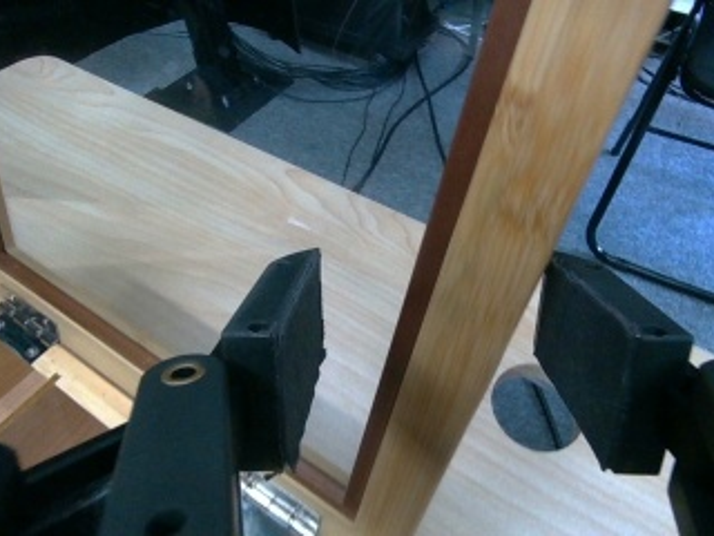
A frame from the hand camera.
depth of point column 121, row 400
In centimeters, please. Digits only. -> 19.2
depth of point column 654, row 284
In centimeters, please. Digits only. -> 101.7
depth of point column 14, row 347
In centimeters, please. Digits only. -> 21.1
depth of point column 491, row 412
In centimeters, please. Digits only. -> 25.8
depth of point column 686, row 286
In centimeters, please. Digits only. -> 99.9
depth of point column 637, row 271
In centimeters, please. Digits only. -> 103.6
